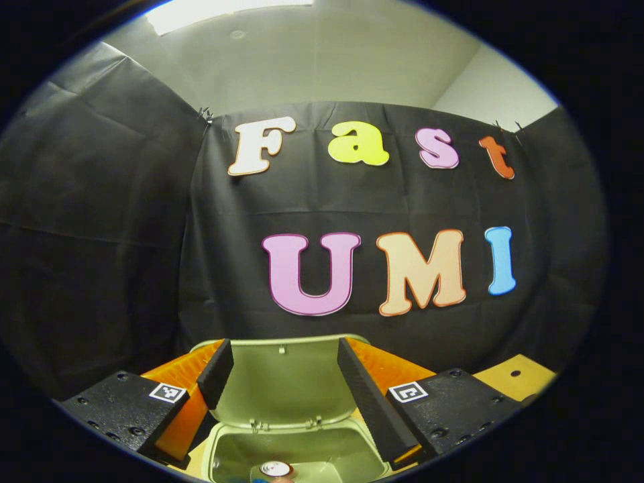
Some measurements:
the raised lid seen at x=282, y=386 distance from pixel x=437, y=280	616mm
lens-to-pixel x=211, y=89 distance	1329mm
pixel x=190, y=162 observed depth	672mm
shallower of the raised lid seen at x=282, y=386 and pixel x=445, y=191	the raised lid seen at x=282, y=386
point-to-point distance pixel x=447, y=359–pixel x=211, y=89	2740mm
